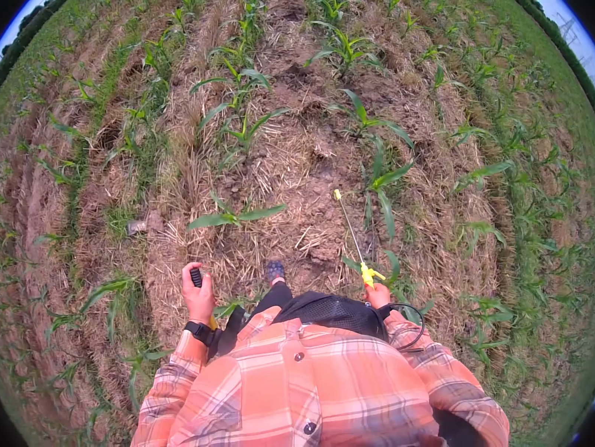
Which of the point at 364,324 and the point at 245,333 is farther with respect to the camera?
the point at 245,333

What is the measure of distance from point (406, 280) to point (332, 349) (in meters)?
1.151

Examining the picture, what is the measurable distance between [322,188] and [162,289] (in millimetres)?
1103

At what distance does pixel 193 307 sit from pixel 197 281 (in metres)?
0.058

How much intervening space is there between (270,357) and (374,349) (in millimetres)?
122

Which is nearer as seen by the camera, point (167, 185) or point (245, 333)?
point (245, 333)

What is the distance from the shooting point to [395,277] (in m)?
0.999

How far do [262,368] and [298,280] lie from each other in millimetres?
1003

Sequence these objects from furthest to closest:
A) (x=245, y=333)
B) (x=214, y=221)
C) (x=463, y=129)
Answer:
(x=463, y=129) > (x=214, y=221) > (x=245, y=333)

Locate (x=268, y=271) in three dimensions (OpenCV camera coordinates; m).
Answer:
(-0.157, 0.258, 1.201)

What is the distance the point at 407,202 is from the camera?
1259mm

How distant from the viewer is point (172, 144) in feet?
4.097

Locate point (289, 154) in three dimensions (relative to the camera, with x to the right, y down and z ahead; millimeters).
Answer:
(-49, -412, 1327)

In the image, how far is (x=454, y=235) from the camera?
4.204 ft

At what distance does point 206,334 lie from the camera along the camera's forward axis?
0.401m

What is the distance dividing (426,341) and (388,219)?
72.1 cm

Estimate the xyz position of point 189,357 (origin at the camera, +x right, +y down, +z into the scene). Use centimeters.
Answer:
(-19.7, 24.4, 33.0)

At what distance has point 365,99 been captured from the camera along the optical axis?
145.6 cm

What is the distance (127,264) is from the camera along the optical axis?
116.8 centimetres

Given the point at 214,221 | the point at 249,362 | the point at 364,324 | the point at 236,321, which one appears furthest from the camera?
the point at 214,221

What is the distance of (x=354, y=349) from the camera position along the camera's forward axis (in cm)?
23.0

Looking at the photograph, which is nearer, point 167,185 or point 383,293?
point 383,293

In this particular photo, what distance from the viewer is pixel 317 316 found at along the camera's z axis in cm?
37.2
